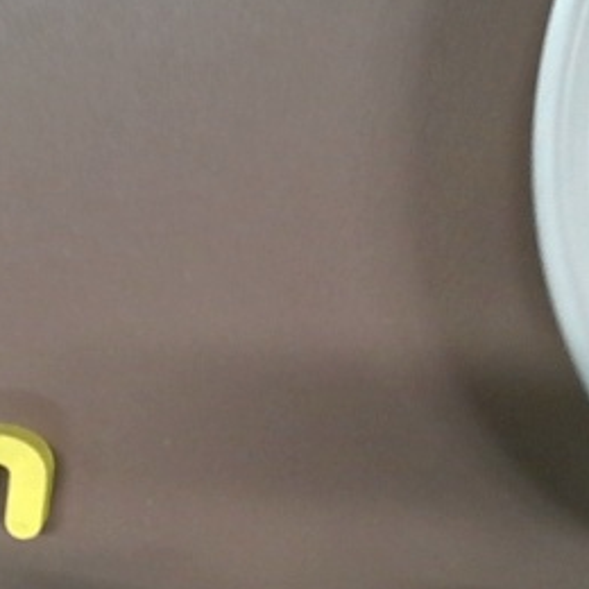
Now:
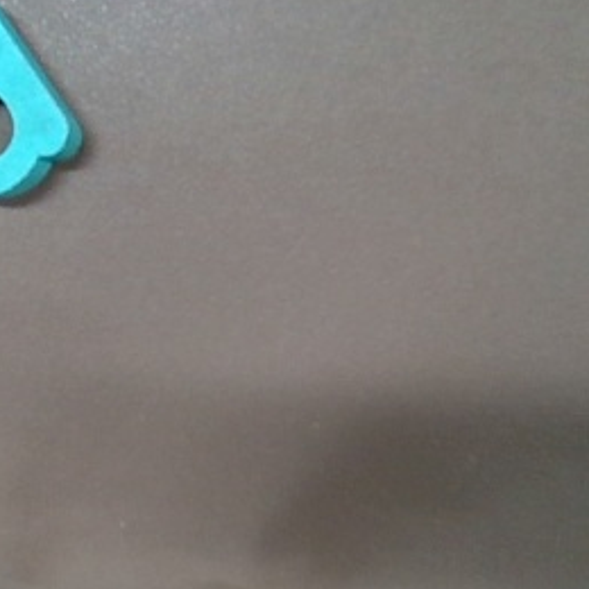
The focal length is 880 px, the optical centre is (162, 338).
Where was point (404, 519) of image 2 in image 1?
[138, 327]
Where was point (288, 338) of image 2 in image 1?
[43, 184]
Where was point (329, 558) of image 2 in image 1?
[82, 361]
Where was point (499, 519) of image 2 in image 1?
[209, 325]
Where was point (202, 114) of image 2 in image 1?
out of view
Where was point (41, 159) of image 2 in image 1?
out of view
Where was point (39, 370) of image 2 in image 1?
out of view
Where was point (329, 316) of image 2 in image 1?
[73, 165]
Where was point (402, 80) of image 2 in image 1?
out of view
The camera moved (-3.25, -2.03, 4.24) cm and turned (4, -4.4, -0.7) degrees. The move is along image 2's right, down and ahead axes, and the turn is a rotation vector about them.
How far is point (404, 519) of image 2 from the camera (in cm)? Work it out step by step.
Same point in image 1: (138, 327)
Lens distortion: small
Without the rotation = (138, 327) rotated by (-4, 4.4, 0.7) degrees = (205, 389)
Parallax in x = 205 - 404 = -199 px
Pixels from centre = 205 - 162 = 43 px
Depth = (focal length × move right - pixels from centre × move ahead) / parallax = (880 × (-3.25) - 43 × 4.24) / (-199) = (-2860 - 182.32) / (-199) = -3042.32 / (-199) = 15.3 cm
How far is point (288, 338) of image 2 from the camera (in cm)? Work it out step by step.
Same point in image 1: (43, 184)
Lens distortion: small
Without the rotation = (43, 184) rotated by (-4, 4.4, 0.7) degrees = (114, 247)
Parallax in x = 114 - 288 = -174 px
Pixels from centre = 114 - 162 = -48 px
Depth = (focal length × move right - pixels from centre × move ahead) / parallax = (880 × (-3.25) - (-48) × 4.24) / (-174) = (-2860 - (-203.52)) / (-174) = -2656.48 / (-174) = 15.3 cm
